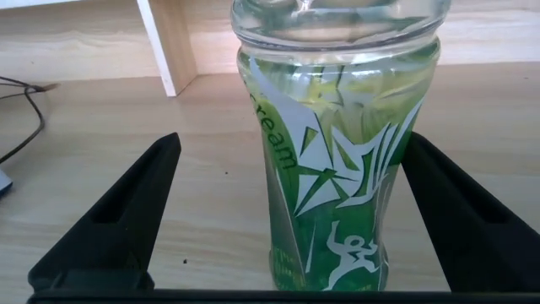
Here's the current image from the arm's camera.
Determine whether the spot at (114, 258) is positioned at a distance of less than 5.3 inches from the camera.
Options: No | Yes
Yes
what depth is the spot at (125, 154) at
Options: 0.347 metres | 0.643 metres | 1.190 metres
0.347 metres
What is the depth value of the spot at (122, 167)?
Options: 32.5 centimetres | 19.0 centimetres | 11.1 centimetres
32.5 centimetres
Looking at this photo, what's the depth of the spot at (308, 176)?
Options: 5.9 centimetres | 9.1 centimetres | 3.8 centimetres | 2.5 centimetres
9.1 centimetres
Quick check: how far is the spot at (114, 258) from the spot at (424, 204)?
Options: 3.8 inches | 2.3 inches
3.8 inches
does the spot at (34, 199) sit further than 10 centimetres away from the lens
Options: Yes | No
Yes
